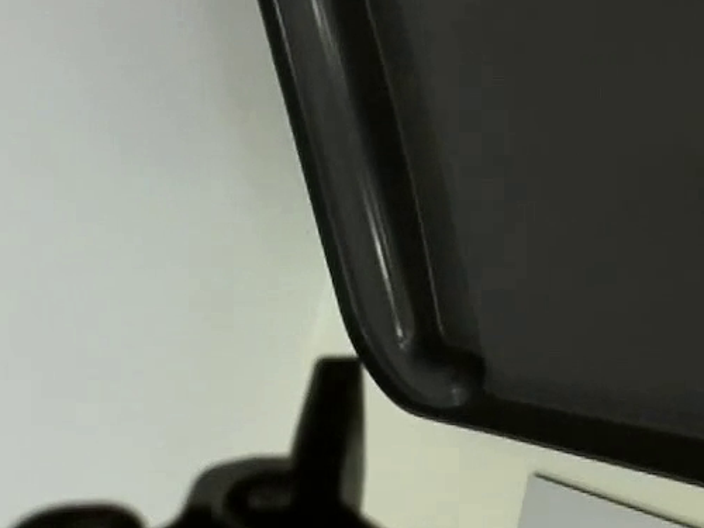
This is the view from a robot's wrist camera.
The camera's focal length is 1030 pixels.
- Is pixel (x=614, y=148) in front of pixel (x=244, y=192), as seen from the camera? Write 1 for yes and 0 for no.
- 1
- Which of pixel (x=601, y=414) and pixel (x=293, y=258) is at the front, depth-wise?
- Pixel (x=601, y=414).
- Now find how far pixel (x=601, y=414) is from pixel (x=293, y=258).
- 12.0 inches.
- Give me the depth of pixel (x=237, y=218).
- 30.1 inches.
